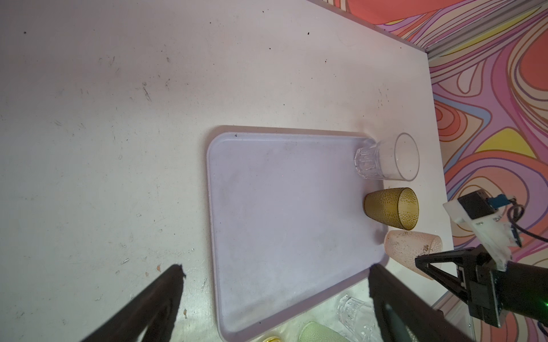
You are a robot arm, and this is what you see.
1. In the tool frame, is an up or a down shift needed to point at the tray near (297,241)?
down
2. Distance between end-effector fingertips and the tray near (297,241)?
23.9cm
